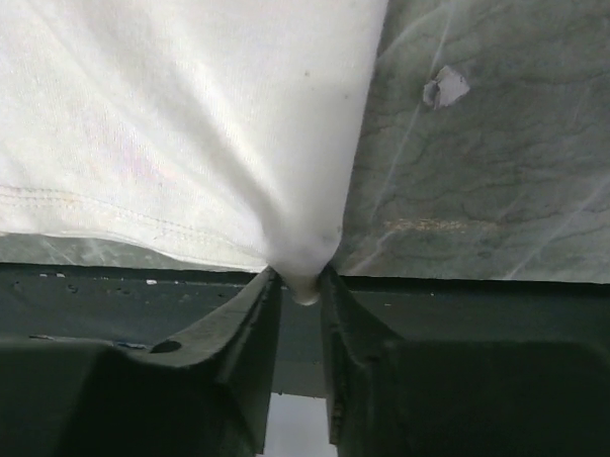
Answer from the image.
- Distance of the spot at (x=185, y=239) from camera < 20 cm?
- Yep
- Compare the depth of the shirt @ (x=185, y=107) and the spot at (x=70, y=305). Which is farther?
- Checking the shirt @ (x=185, y=107) against the spot at (x=70, y=305), the farther from the camera turns out to be the spot at (x=70, y=305).
- Give the pixel coordinates of a small pale fleck.
- (x=445, y=85)
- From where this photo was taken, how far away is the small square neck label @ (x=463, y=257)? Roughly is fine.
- This photo doesn't show any small square neck label.
